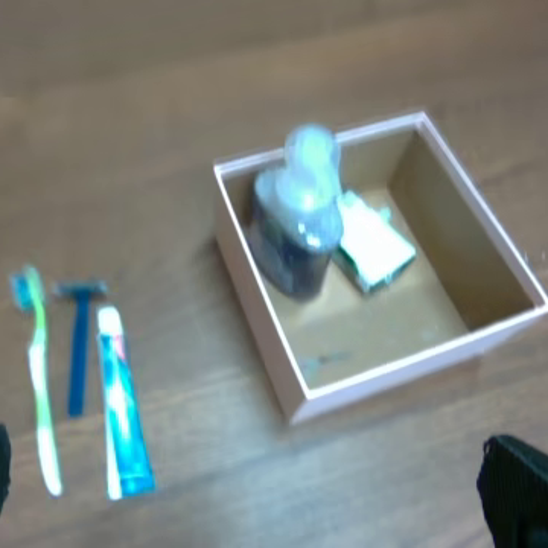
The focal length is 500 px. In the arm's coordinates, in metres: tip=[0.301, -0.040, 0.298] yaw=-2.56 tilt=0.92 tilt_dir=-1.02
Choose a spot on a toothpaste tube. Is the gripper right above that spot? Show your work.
Toothpaste tube: at (130, 481)
Going straight down, the gripper lands at: (223, 504)
Gap right in the image ≈ -0.071 m
Gap up in the image ≈ 0.014 m
Image right, in the arm's axes = (cos(yaw), sin(yaw)) = (cos(-2.56), sin(-2.56)) = (-0.836, -0.549)
Image up, in the arm's axes = (-sin(yaw), cos(yaw)) = (0.549, -0.836)
Move = gap right · image right + gap up · image up = -0.071 · (-0.836, -0.549) + 0.014 · (0.549, -0.836) = (0.067, 0.027) m
Goal = tip + move = (0.301, -0.040) + (0.067, 0.027) = (0.368, -0.013) m
Distance to move = √(0.067² + 0.027²) = 0.072 m
Lined up (within 0.02 m)? 0.072 ≥ 0.02, so no
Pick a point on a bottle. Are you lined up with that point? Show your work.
Bottle: at (296, 223)
Going straight down, the gripper lands at: (223, 504)
Gap right in the image ≈ 0.045 m
Gap up in the image ≈ 0.178 m
Image right, in the arm's axes = (cos(yaw), sin(yaw)) = (cos(-2.56), sin(-2.56)) = (-0.836, -0.549)
Image up, in the arm's axes = (-sin(yaw), cos(yaw)) = (0.549, -0.836)
Move = gap right · image right + gap up · image up = 0.045 · (-0.836, -0.549) + 0.178 · (0.549, -0.836) = (0.060, -0.174) m
Goal = tip + move = (0.301, -0.040) + (0.060, -0.174) = (0.361, -0.214) m
Distance to move = √(0.060² + (-0.174)²) = 0.184 m
Lined up (within 0.02 m)? 0.184 ≥ 0.02, so no
